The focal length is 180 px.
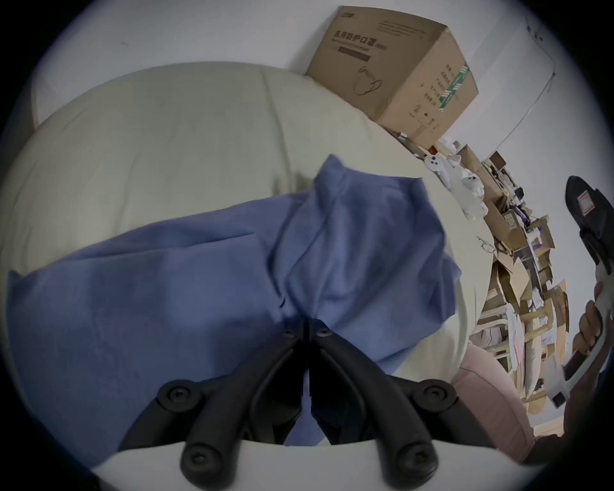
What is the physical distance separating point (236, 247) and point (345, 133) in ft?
1.01

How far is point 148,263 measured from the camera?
85 millimetres

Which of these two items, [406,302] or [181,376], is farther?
[406,302]

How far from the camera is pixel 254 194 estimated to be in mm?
141

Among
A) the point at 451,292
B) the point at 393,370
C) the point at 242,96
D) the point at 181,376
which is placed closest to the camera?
the point at 181,376

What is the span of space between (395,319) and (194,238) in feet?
0.54

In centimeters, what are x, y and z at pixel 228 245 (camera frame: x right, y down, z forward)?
(-5.2, -0.1, 11.3)

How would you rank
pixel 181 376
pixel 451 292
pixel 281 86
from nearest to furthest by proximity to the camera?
pixel 181 376 < pixel 451 292 < pixel 281 86

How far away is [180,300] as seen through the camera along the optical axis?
0.09 m

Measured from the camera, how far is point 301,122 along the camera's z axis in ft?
0.82

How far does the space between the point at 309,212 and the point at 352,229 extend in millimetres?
40

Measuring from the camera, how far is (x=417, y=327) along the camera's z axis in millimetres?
133

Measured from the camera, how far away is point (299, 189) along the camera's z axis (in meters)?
0.16

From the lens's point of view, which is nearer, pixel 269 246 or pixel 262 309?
pixel 262 309

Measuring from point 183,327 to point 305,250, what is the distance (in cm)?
9.6

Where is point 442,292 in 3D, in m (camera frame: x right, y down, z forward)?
(0.136, 0.046, 0.146)

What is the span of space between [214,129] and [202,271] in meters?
0.17

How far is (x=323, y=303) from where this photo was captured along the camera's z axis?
120mm

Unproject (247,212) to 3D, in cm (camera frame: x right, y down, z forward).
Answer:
(-4.5, -2.6, 13.1)

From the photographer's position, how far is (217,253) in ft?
0.35

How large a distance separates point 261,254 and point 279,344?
62 mm

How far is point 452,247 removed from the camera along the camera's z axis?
0.26m

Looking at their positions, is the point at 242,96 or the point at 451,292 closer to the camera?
the point at 451,292
